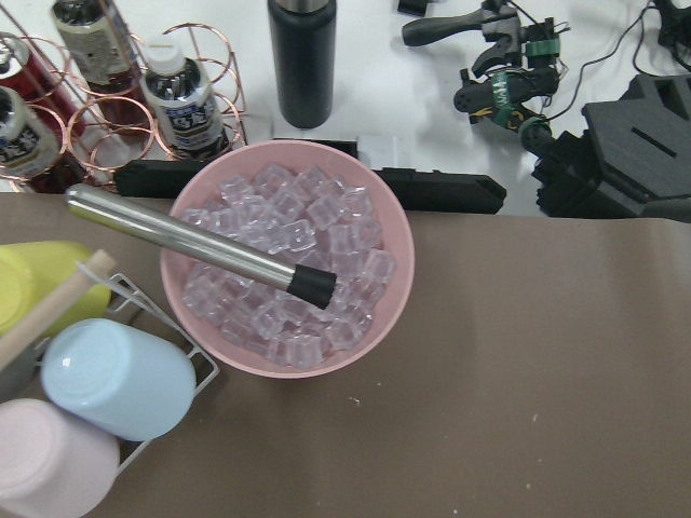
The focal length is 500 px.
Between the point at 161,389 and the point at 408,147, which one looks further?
the point at 408,147

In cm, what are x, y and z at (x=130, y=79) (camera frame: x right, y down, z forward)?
(-23.1, -19.6, 53.8)

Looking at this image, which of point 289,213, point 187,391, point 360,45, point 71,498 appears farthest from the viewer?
point 360,45

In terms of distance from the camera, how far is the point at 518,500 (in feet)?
1.45

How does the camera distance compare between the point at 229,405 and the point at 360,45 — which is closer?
the point at 229,405

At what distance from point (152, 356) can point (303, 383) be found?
0.17 m

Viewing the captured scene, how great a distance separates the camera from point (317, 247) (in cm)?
43.9

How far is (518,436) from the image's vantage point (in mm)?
457

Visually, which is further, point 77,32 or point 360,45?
point 360,45

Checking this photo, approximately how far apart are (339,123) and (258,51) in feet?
0.50

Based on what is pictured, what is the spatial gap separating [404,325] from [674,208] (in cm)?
33.0

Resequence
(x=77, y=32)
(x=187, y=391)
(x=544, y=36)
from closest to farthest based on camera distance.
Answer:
1. (x=187, y=391)
2. (x=77, y=32)
3. (x=544, y=36)

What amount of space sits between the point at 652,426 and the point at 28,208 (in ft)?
2.08

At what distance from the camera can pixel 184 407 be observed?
358 millimetres

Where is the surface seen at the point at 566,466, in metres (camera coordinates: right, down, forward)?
(0.198, 0.185, 0.452)

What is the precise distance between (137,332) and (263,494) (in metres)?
0.20

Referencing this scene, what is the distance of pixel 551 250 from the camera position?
51.4 centimetres

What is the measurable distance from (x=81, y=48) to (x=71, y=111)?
0.10m

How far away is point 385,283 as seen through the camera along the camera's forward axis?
442 mm

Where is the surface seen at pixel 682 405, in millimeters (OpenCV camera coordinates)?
(320, 136, 475)

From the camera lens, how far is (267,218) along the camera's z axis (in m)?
0.43

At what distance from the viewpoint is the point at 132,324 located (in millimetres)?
467

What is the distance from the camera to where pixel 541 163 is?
1.952ft
